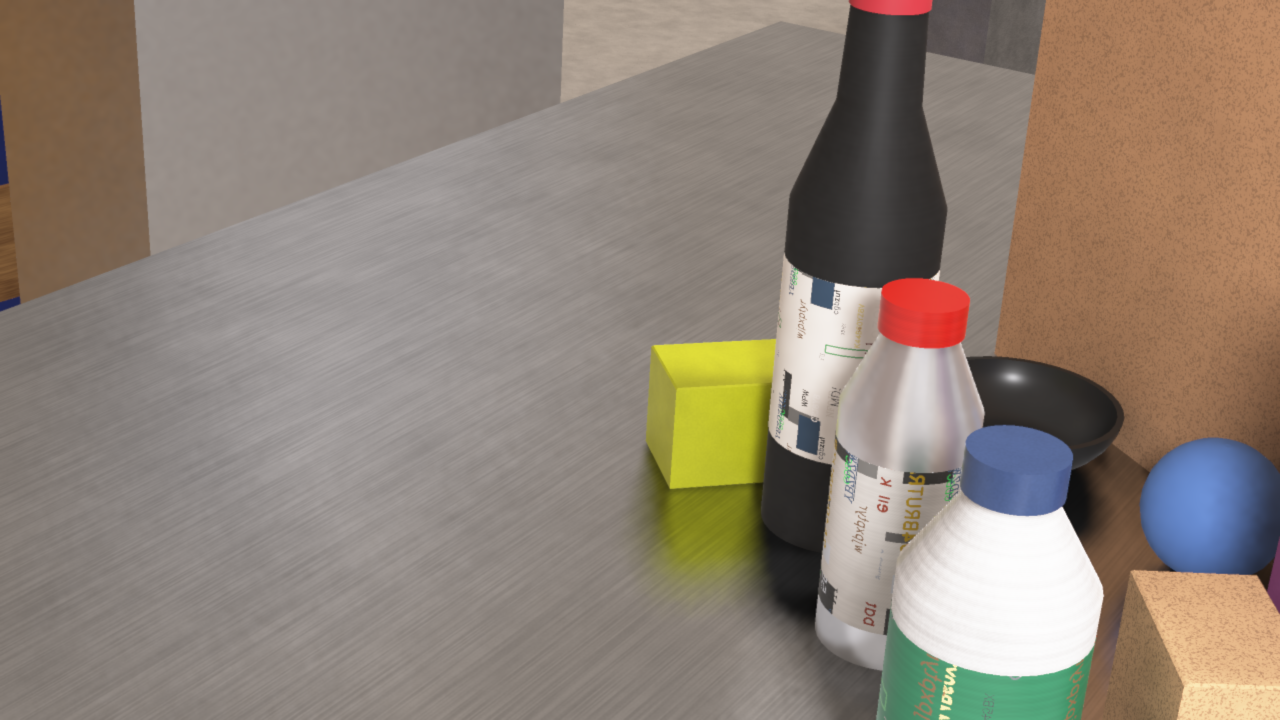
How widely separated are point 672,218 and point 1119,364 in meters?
0.325

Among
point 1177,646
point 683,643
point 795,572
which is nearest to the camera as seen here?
point 1177,646

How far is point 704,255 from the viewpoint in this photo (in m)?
1.016

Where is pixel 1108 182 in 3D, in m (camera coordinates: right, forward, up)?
(0.207, 0.813, 0.078)

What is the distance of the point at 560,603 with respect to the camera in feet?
2.259

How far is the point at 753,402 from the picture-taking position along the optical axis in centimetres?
76.3

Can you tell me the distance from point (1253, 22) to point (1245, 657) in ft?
0.947

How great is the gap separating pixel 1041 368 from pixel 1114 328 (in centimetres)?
4.0

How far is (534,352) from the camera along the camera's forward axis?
0.889 m

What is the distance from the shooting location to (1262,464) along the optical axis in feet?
2.311

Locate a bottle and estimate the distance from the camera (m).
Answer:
(995, 594), 0.511 m

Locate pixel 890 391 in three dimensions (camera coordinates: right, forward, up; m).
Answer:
(0.085, 0.622, -0.011)

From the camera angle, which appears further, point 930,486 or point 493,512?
point 493,512

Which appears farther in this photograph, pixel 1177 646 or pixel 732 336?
pixel 732 336

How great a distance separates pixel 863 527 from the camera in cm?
64.0

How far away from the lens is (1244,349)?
29.20 inches

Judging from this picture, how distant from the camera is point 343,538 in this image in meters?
0.723

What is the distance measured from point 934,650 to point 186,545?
1.056ft
